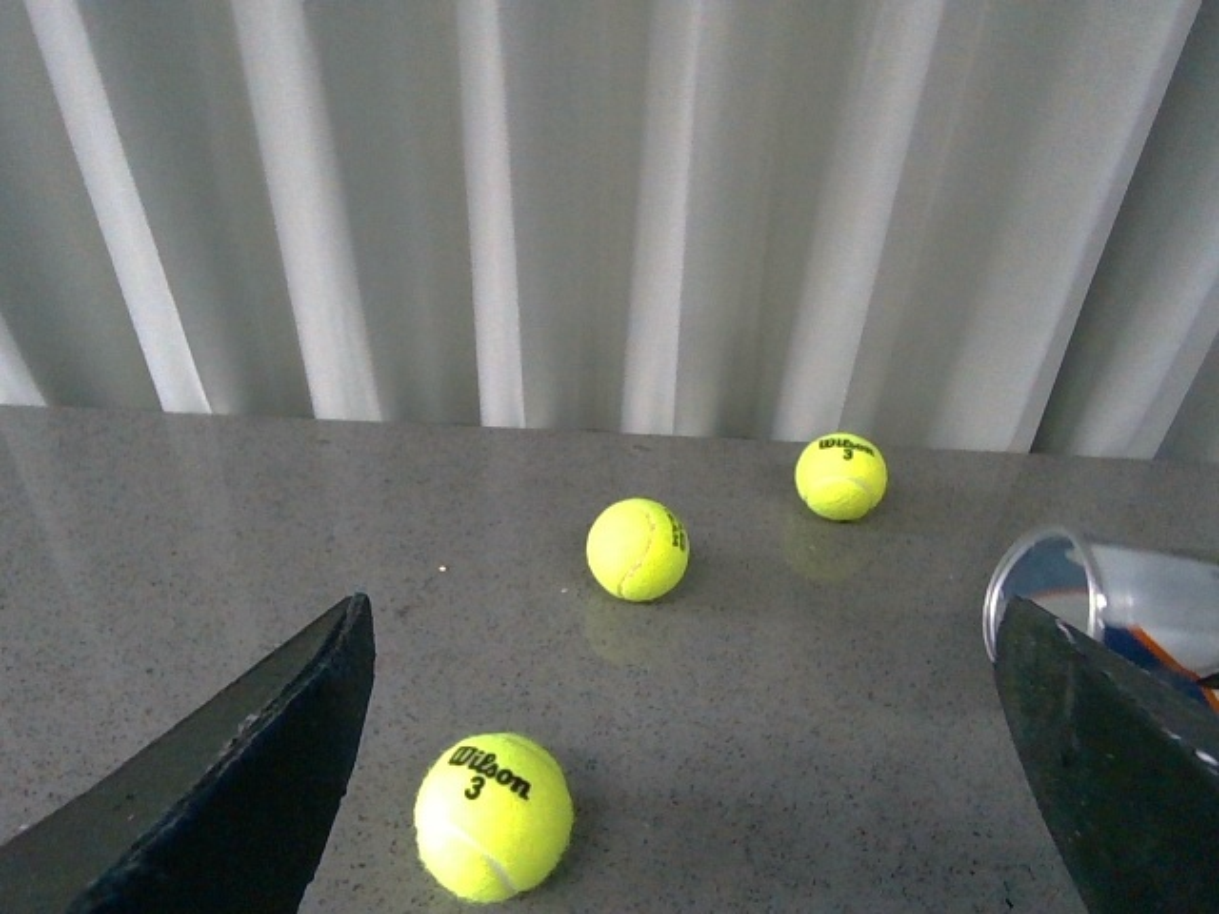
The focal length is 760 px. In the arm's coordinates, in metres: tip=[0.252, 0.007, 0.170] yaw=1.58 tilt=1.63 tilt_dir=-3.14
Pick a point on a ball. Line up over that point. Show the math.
Ball: at (492, 804)
Going straight down, the gripper lands: below the image
Gap right in the image ≈ -0.051 m
Gap up in the image ≈ 0.134 m
Image right, in the arm's axes = (cos(yaw), sin(yaw)) = (cos(1.58), sin(1.58)) = (-0.009, 1.000)
Image up, in the arm's axes = (-sin(yaw), cos(yaw)) = (-1.000, -0.009)
Move = gap right × image right + gap up × image up = -0.051 × (-0.009, 1.000) + 0.134 × (-1.000, -0.009) = (-0.134, -0.052) m
Goal = tip + move = (0.252, 0.007) + (-0.134, -0.052) = (0.118, -0.045) m
Length of the move = √((-0.134)² + (-0.052)²) = 0.144 m
Already lined up (within 0.02 m)? 0.144 ≥ 0.02, so no
